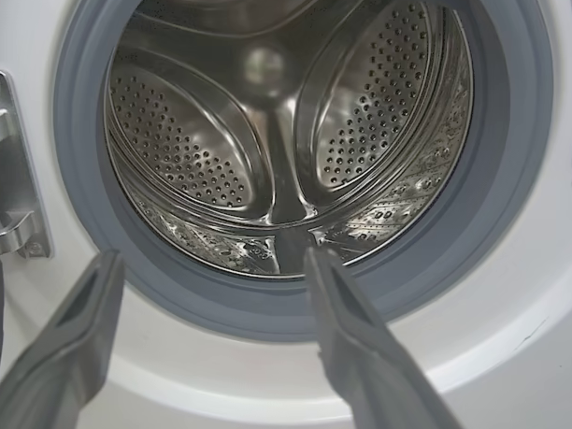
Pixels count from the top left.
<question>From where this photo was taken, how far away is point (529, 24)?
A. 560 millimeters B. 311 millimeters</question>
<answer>B.</answer>
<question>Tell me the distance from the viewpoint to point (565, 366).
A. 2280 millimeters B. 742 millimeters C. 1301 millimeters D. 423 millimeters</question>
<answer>D.</answer>
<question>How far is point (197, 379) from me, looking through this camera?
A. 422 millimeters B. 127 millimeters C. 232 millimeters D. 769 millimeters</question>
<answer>A.</answer>
